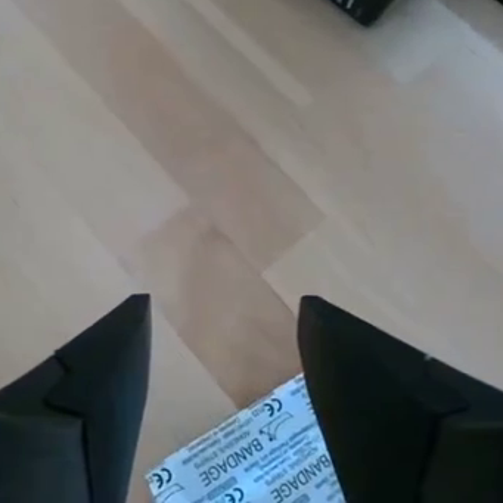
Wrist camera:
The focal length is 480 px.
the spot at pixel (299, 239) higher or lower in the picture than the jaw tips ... Higher.
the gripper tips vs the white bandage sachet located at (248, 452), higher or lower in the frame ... Higher.
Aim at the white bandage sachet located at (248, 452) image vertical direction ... Down.
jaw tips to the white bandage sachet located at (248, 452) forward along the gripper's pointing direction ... 0.06 metres.
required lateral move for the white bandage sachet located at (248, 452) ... Right.
